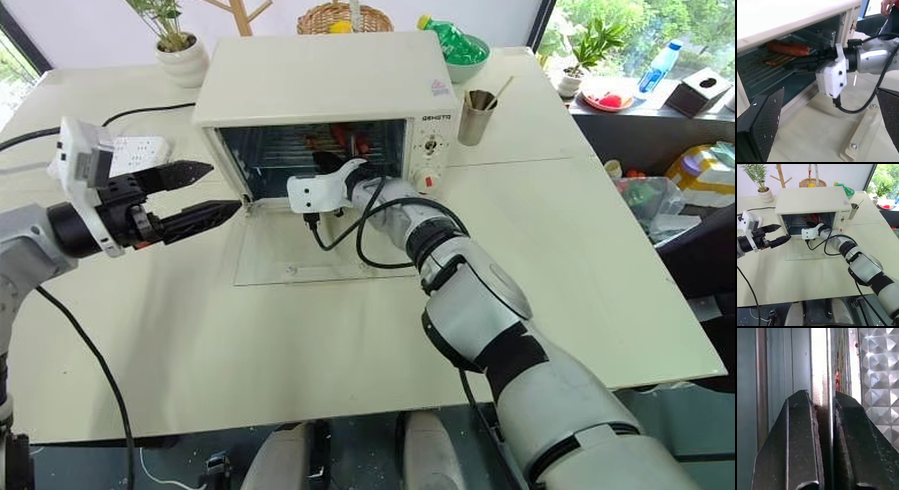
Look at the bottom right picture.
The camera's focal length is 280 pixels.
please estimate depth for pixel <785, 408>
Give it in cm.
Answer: about 7.8 centimeters
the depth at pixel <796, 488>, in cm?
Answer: about 6.0 centimeters
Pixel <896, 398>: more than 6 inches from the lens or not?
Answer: yes
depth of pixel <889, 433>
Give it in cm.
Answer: about 22.9 centimeters
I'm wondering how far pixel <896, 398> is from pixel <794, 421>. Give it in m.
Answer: about 0.167 meters
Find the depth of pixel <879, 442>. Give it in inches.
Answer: about 2.8 inches
